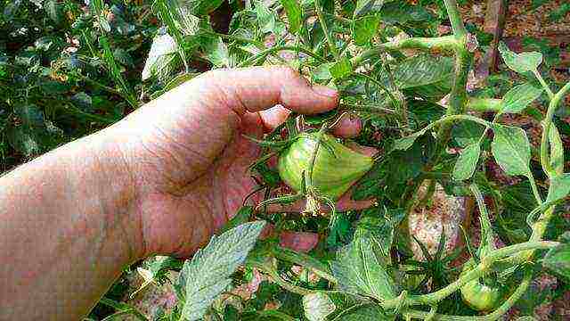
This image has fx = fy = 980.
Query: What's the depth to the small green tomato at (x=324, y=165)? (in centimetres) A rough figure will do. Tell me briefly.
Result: 51 centimeters from the camera.
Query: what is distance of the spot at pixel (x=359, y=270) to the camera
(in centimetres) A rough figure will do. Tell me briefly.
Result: The camera is 46 centimeters from the spot at pixel (x=359, y=270).
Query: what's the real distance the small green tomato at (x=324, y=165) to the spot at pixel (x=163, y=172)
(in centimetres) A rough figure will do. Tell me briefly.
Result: My estimate is 14 centimeters.
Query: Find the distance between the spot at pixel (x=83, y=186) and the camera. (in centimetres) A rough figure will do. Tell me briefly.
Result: Around 58 centimeters.
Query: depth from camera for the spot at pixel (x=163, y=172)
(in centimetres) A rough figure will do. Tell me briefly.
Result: The camera is 60 centimeters from the spot at pixel (x=163, y=172).
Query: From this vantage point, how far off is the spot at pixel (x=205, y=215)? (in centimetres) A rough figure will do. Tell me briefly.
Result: Maybe 64 centimeters.
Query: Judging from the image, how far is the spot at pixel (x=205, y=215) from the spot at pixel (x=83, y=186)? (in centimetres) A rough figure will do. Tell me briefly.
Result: Approximately 9 centimeters.
